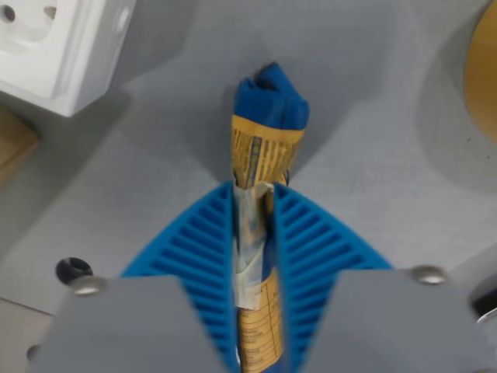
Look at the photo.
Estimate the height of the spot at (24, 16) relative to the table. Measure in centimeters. ~3.3 cm.
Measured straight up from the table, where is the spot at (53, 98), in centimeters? ~4.6 cm.
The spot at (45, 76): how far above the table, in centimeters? ~4.7 cm.
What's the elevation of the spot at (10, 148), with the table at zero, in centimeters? ~2.3 cm.
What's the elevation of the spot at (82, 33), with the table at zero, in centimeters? ~4.4 cm.
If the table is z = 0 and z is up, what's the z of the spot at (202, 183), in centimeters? ~0.0 cm.
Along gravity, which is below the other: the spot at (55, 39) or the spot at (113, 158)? The spot at (113, 158).
